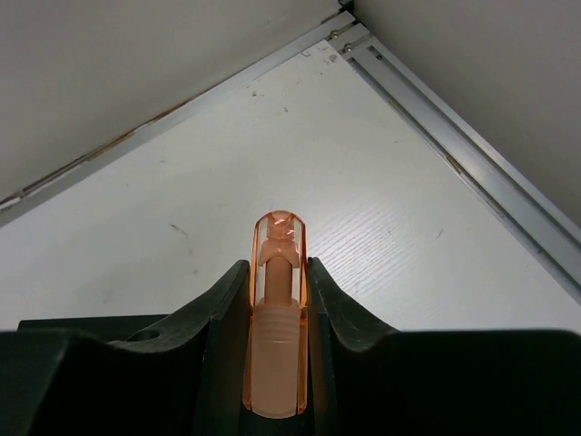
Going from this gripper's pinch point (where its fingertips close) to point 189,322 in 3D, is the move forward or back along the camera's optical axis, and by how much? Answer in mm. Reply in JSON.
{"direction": "back", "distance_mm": 67}

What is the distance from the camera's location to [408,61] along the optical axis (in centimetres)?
42.7

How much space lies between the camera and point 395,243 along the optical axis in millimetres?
332

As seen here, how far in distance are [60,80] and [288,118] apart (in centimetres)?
23.3

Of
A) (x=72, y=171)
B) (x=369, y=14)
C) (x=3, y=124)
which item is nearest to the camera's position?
(x=3, y=124)

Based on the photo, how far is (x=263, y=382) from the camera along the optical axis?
0.445 feet

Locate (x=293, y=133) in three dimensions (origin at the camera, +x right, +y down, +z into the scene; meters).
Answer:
(0.002, -0.095, 0.391)

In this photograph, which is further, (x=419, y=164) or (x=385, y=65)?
(x=385, y=65)

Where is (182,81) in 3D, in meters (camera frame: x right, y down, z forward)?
(-0.131, -0.167, 0.428)

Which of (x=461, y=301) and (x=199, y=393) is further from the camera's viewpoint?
(x=461, y=301)

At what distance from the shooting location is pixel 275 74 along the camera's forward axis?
0.42 m

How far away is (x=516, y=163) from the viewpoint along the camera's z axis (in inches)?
14.29

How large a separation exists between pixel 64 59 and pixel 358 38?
0.33 m

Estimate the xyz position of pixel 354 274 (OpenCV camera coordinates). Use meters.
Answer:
(0.056, 0.049, 0.326)

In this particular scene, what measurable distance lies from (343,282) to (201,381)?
26.9 centimetres

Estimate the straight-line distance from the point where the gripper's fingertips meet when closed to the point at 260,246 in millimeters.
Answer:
12

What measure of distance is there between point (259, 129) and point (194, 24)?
13.0 cm

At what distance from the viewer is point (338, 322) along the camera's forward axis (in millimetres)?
82

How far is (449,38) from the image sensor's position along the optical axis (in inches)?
14.32

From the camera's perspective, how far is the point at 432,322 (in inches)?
11.94

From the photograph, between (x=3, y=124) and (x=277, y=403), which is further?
(x=3, y=124)

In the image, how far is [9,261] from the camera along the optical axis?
0.38 m

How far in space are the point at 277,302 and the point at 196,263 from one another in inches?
8.84

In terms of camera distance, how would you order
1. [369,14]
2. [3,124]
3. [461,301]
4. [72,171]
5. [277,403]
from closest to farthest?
[277,403] → [461,301] → [3,124] → [72,171] → [369,14]

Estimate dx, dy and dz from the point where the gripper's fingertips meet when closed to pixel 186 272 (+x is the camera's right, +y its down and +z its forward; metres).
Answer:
(-0.097, 0.031, 0.198)

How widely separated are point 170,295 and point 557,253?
35.6 centimetres

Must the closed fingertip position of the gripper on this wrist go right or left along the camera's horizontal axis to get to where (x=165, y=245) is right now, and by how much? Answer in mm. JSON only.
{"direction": "left", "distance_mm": 122}
